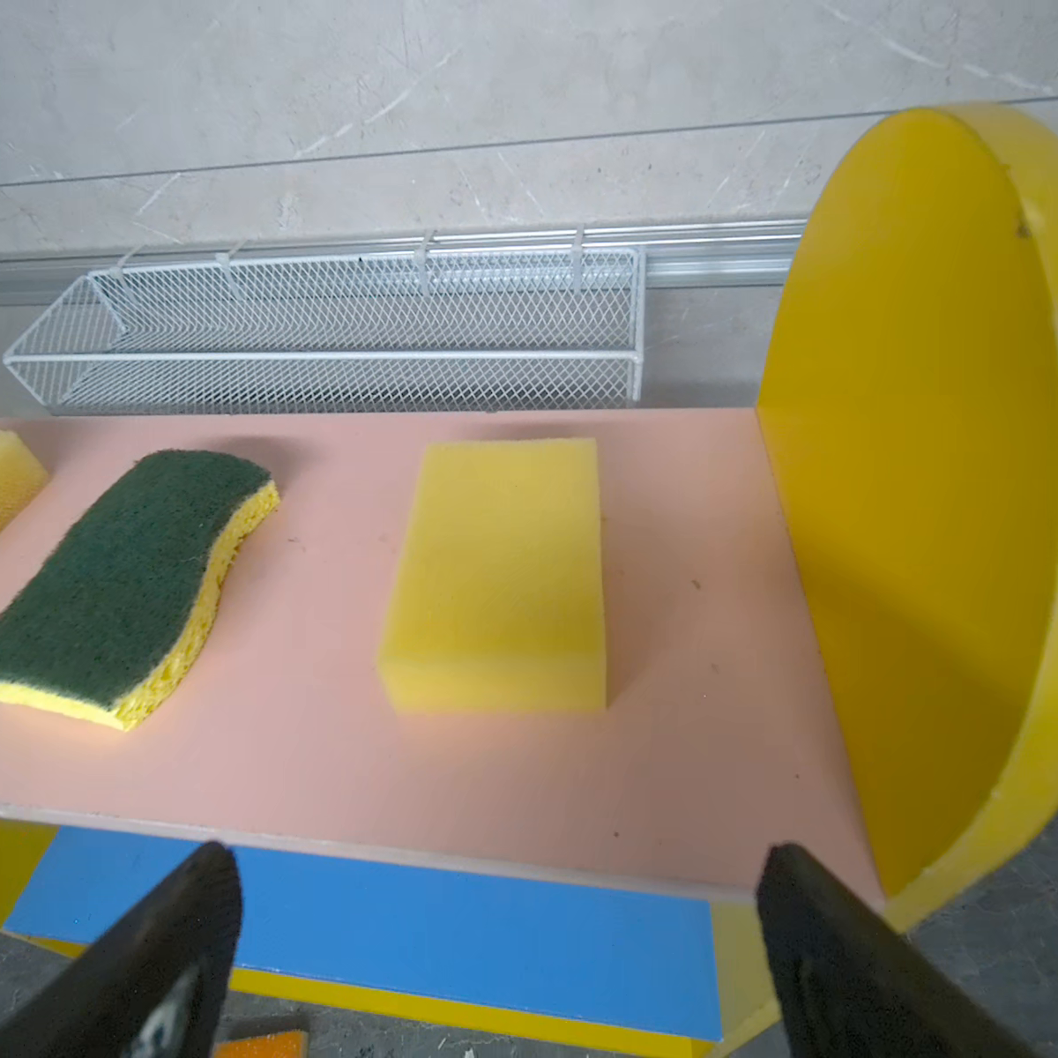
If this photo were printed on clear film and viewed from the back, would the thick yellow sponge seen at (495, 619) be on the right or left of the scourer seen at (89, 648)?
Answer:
left
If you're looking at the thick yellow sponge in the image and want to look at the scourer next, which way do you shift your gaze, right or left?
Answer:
left
